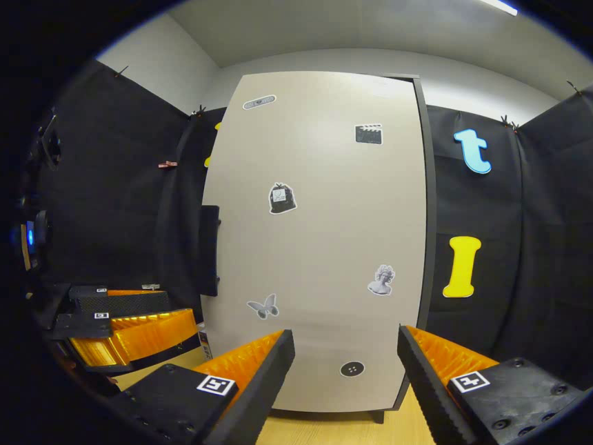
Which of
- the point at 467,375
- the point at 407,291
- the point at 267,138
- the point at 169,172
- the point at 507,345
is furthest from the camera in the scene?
the point at 169,172

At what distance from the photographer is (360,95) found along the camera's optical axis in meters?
0.346

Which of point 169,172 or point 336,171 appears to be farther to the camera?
point 169,172

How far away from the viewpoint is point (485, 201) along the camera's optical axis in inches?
28.86

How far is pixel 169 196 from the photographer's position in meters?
1.128

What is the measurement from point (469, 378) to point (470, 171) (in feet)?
3.538

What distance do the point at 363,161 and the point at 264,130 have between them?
0.607ft

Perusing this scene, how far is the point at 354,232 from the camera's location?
0.327 metres

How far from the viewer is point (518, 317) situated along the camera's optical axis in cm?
54.4

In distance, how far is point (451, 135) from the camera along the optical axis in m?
0.805

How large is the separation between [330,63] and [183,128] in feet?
3.731

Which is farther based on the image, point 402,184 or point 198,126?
point 198,126

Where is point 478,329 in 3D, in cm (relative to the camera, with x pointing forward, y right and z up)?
(67.6, 84.4, -59.5)

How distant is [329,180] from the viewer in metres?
0.340

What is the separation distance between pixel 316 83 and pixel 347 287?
43.6 cm

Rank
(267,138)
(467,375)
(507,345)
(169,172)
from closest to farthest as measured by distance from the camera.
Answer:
(467,375) → (267,138) → (507,345) → (169,172)

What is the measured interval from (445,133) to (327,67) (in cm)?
100.2

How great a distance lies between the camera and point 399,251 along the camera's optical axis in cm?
30.7

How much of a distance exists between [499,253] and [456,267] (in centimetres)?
25.4

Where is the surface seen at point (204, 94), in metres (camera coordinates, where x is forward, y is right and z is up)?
(1.361, -0.785, 1.114)

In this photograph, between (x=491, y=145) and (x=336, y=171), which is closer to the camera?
(x=336, y=171)

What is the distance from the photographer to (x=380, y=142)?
0.329m

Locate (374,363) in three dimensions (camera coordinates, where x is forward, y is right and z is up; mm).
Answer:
(295, 121, -281)
